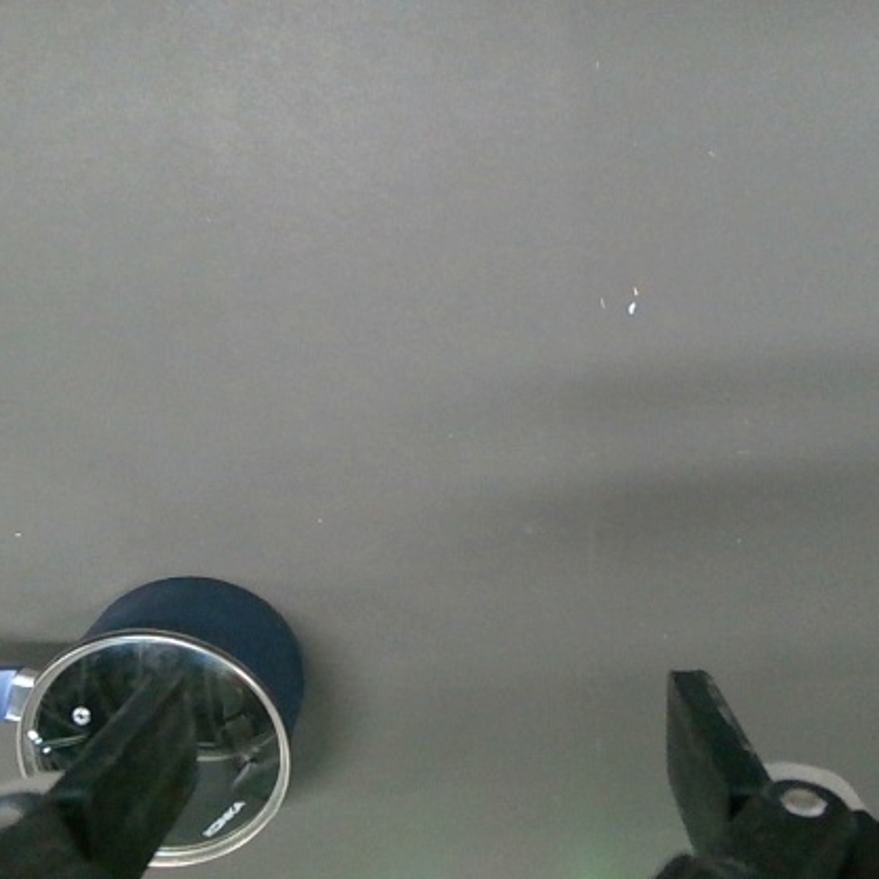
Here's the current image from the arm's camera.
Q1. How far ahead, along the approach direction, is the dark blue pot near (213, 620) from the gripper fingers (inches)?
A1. Approx. 14.3 in.

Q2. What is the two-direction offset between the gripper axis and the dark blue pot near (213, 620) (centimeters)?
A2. 16.8 cm left and 10.3 cm down.

